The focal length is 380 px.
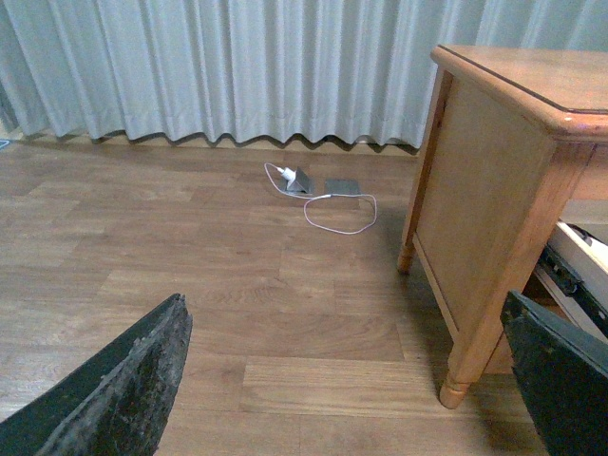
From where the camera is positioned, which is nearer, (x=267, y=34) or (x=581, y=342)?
(x=581, y=342)

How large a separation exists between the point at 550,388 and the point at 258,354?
0.725 meters

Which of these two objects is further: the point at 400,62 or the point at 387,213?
the point at 400,62

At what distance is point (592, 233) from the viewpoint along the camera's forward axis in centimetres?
42.9

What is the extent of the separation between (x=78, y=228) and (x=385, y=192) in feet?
3.294

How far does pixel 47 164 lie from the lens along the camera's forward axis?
1481 mm

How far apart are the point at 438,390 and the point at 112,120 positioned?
1605 mm

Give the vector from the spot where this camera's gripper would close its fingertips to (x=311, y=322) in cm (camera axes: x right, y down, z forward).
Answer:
(0.7, 17.5, 73.4)

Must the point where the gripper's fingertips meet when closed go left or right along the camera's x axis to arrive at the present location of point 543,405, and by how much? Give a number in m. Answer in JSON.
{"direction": "right", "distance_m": 0.044}

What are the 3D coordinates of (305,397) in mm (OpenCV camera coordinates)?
(2, 295, 679)

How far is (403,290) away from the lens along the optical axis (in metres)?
0.935

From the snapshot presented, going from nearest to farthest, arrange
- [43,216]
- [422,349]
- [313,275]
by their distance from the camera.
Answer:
[422,349], [313,275], [43,216]

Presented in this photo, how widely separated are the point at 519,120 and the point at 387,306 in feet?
1.786

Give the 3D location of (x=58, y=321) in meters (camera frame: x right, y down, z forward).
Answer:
(-0.532, 0.191, 0.814)

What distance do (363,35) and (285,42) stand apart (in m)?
0.302

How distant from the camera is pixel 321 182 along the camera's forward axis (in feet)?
4.653

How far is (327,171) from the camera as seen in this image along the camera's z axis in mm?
1511

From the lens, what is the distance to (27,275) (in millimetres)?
933

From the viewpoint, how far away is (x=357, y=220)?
120.4 cm

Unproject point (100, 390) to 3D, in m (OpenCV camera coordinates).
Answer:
(-0.036, 0.028, 0.066)

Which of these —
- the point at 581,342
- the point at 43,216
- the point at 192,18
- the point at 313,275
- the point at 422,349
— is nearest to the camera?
the point at 581,342

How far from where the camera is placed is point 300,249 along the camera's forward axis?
1063mm

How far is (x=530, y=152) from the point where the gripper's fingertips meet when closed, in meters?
0.405

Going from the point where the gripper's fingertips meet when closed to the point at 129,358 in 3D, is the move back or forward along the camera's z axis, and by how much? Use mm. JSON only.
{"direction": "back", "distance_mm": 29}

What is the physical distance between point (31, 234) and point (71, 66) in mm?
770

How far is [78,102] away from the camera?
61.41 inches

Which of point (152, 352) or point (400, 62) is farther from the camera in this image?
point (400, 62)
